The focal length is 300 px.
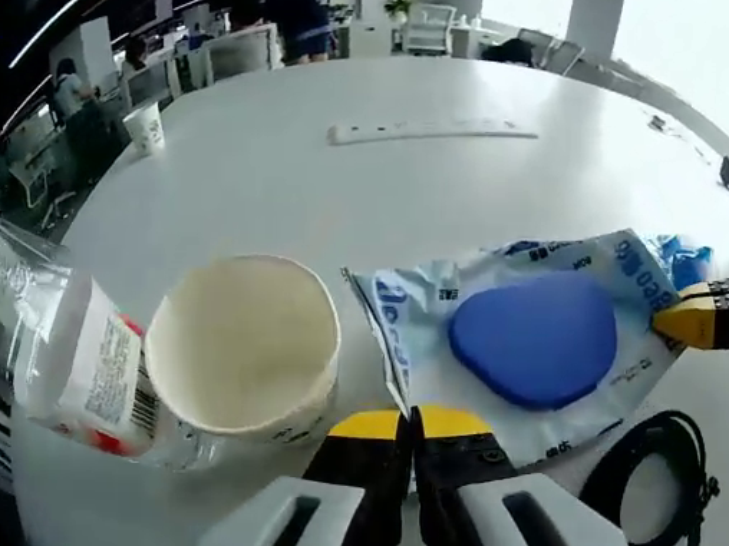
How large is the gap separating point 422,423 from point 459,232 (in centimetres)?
17.2

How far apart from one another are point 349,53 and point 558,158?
2.758 meters

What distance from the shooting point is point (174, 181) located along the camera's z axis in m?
0.322

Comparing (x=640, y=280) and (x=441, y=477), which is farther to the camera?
(x=640, y=280)

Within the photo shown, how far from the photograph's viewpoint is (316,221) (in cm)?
24.7

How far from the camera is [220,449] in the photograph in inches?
5.29

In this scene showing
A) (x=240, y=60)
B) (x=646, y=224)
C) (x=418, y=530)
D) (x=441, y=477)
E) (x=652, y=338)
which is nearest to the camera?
(x=441, y=477)

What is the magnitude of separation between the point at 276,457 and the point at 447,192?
248 mm

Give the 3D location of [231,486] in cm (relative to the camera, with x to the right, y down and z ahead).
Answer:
(-7.5, 11.2, 12.1)

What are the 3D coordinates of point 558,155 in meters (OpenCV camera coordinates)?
(0.255, -0.160, 0.323)

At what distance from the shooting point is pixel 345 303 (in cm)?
19.4

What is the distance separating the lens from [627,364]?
0.124 metres

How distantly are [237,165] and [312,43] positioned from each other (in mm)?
2176

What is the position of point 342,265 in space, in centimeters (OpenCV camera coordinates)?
(-1.6, -0.5, 21.4)

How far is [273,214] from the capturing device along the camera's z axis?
0.845 feet

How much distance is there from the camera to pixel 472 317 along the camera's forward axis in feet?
0.483

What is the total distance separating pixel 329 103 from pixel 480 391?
468 millimetres

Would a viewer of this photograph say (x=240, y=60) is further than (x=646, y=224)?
Yes

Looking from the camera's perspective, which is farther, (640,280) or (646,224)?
(646,224)

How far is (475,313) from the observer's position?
0.149 metres

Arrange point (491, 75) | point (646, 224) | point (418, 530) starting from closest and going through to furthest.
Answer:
point (418, 530) < point (646, 224) < point (491, 75)

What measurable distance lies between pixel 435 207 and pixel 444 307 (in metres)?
0.125

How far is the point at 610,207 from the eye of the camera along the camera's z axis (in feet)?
0.831
